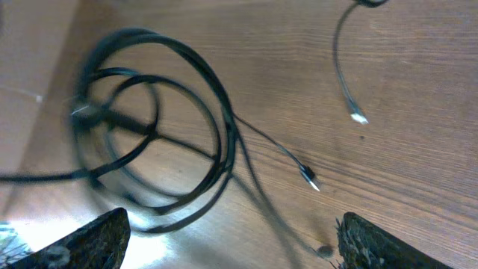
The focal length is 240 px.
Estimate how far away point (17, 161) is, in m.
0.755
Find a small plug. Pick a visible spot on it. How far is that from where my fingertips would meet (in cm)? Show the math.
Where the fingertips would meet: pixel (236, 223), depth ~ 9.5 cm
Small plug: pixel (308, 172), depth ~ 32.1 cm
Ahead = object depth - fingertip depth = 32.1 - 9.5 = 22.6 cm
Right of the fingertips ~ 9.4 cm
Down from the fingertips ~ 1.7 cm
Total distance = sqrt(ahead**2 + right**2 + down**2) = sqrt(22.6**2 + 9.4**2 + 1.7**2) = 24.5 cm
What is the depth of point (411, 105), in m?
0.280
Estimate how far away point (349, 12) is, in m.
0.340
